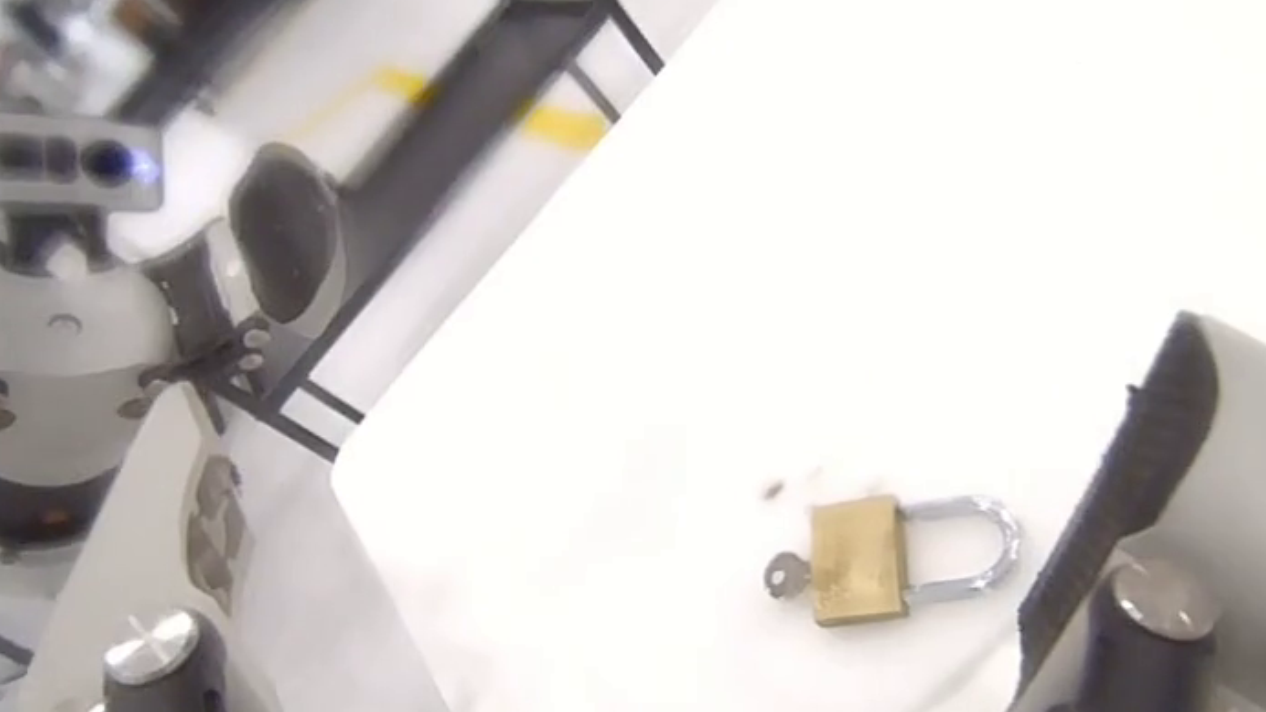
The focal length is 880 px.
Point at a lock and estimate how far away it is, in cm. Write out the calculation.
Pixel: (853, 564)
Opposite edges: (765, 571), (1020, 541)
Apparent size = √((1020 − 765)² + (571 − 541)²) = 257 px
True size ≈ 9.7 cm
Depth = focal length × true size / apparent size = 880 × 9.7 / 257 = 33.2 cm
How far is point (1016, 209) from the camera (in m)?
0.382
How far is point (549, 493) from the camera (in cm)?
45.6
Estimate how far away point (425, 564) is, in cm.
47.8
